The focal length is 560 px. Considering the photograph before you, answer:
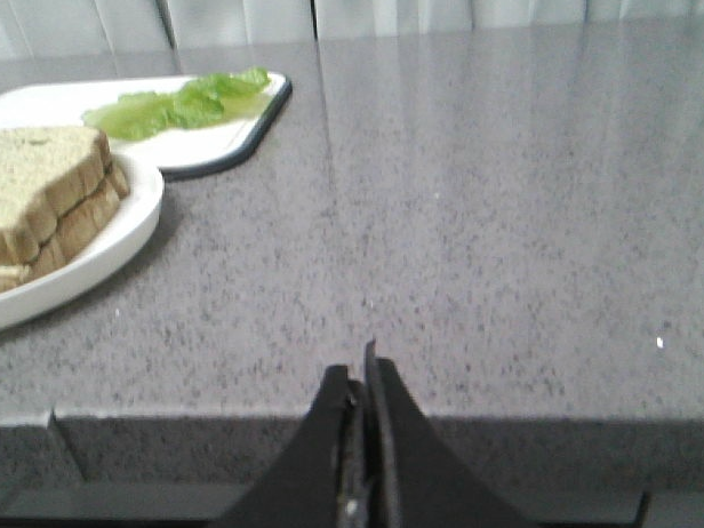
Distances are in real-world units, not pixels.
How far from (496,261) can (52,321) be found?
0.204 meters

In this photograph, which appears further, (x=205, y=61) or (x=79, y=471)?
(x=205, y=61)

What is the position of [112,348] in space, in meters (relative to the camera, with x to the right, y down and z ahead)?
(-0.098, 0.034, 0.234)

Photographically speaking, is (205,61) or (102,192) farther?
(205,61)

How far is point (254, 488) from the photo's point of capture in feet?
0.240

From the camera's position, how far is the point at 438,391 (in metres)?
0.200

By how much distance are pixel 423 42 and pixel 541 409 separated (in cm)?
57.5

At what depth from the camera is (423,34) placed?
71.0 cm

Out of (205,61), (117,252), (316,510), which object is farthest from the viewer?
(205,61)

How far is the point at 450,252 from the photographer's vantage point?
275 mm

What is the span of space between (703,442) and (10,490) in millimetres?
250

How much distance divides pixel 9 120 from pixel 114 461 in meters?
0.415

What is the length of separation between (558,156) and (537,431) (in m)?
0.225

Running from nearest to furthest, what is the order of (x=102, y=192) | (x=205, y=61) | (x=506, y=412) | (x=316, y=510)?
1. (x=316, y=510)
2. (x=506, y=412)
3. (x=102, y=192)
4. (x=205, y=61)

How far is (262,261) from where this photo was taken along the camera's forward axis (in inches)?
11.08

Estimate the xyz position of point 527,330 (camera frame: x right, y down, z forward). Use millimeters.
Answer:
(69, 26, 222)

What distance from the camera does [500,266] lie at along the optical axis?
10.28 inches

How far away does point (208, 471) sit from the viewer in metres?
0.211

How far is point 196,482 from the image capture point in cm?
21.3

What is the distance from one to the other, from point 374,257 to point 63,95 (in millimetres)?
444

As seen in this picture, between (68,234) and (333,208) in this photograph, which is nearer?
(68,234)

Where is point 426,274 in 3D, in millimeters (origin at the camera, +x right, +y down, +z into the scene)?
(35, 5, 260)

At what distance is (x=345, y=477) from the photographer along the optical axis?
0.077 meters
